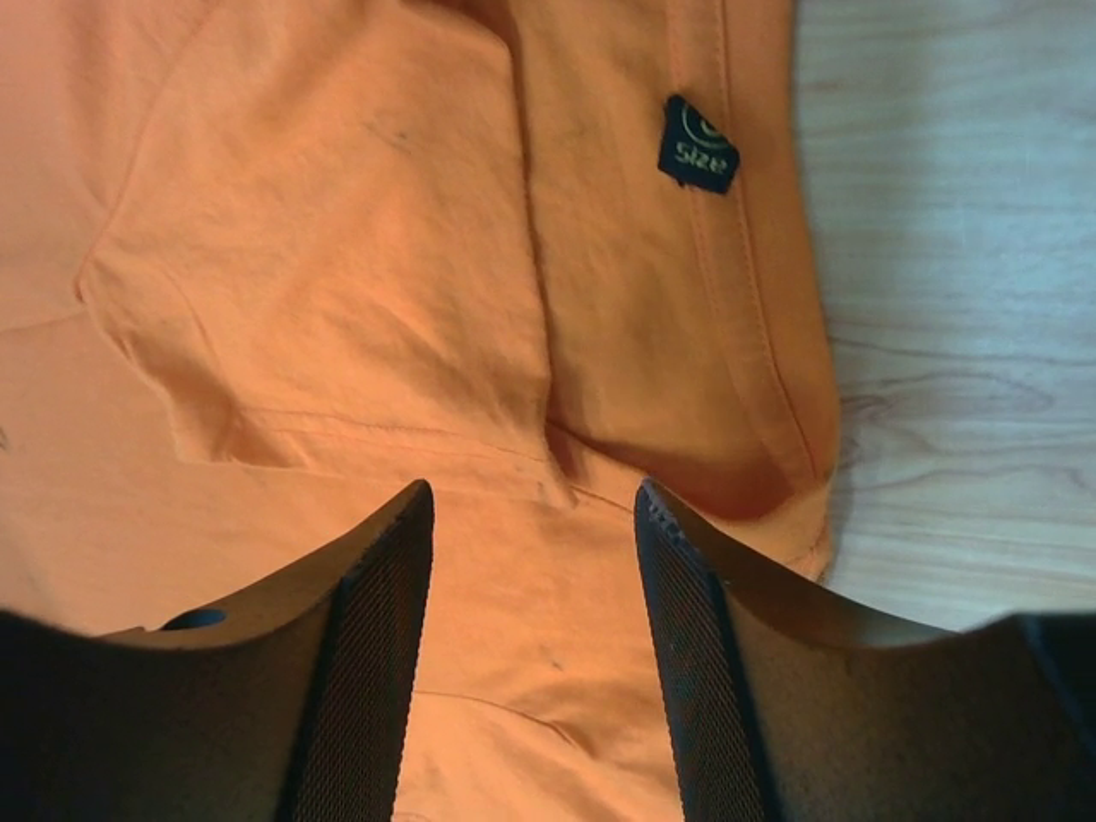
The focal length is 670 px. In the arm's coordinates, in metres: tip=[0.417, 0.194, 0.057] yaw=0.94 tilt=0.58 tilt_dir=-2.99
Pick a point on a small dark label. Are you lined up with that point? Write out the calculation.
Small dark label: at (697, 154)
Where the gripper would land: (594, 428)
Offset right in the image ≈ 0.024 m
Offset up in the image ≈ 0.071 m
Image right, in the arm's axes = (cos(yaw), sin(yaw)) = (cos(0.94), sin(0.94)) = (0.590, 0.808)
Image up, in the arm's axes = (-sin(yaw), cos(yaw)) = (-0.808, 0.590)
Move = offset right × image right + offset up × image up = 0.024 × (0.590, 0.808) + 0.071 × (-0.808, 0.590) = (-0.043, 0.061) m
Target = tip + move = (0.417, 0.194) + (-0.043, 0.061) = (0.374, 0.255) m
Distance to move = √((-0.043)² + 0.061²) = 0.075 m
Lined up (within 0.02 m)? 0.075 ≥ 0.02, so no
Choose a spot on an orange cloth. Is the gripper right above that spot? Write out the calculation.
Orange cloth: at (382, 238)
Where the gripper would land: (594, 428)
Offset right in the image ≈ -0.059 m
Offset up in the image ≈ 0.046 m
Image right, in the arm's axes = (cos(yaw), sin(yaw)) = (cos(0.94), sin(0.94)) = (0.590, 0.808)
Image up, in the arm's axes = (-sin(yaw), cos(yaw)) = (-0.808, 0.590)
Move = offset right × image right + offset up × image up = -0.059 × (0.590, 0.808) + 0.046 × (-0.808, 0.590) = (-0.072, -0.021) m
Target = tip + move = (0.417, 0.194) + (-0.072, -0.021) = (0.345, 0.173) m
Distance to move = √((-0.072)² + (-0.021)²) = 0.075 m
Lined up (within 0.02 m)? 0.075 ≥ 0.02, so no
